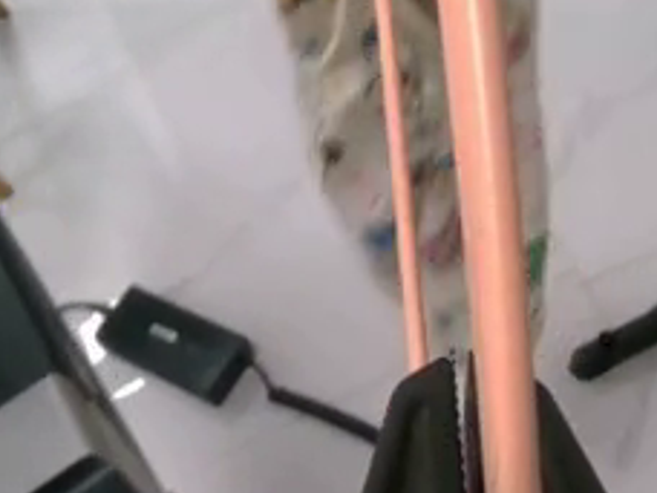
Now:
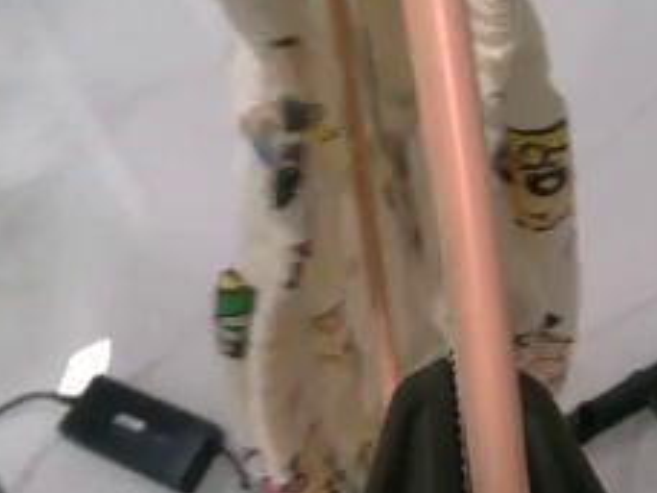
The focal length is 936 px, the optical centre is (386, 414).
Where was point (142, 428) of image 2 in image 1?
[175, 338]
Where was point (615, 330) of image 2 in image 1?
[641, 267]
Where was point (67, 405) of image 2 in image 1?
[103, 314]
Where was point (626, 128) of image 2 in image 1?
out of view
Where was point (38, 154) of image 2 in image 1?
[83, 76]
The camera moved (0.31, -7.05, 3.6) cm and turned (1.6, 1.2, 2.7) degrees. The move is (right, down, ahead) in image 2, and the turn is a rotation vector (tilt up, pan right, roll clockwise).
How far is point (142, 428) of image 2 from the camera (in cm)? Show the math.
Same point in image 1: (175, 338)
Lens distortion: small
With the camera's turn undone = (175, 338) rotated by (-1.6, -1.2, -2.7) degrees = (152, 374)
Disparity in y = 374 − 428 = -54 px
Pixels from centre = 374 − 414 = -40 px
Depth = (focal length × move down − pixels from centre × move ahead) ÷ disparity = (936 × (-7.05) − (-40) × 3.6) ÷ (-54) = (-6598.8 − (-144)) ÷ (-54) = -6454.8 ÷ (-54) = 119.5 cm
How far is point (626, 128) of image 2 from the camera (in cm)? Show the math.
Same point in image 1: out of view, so can't triangulate
Depth by eye ≈ 139.2 cm
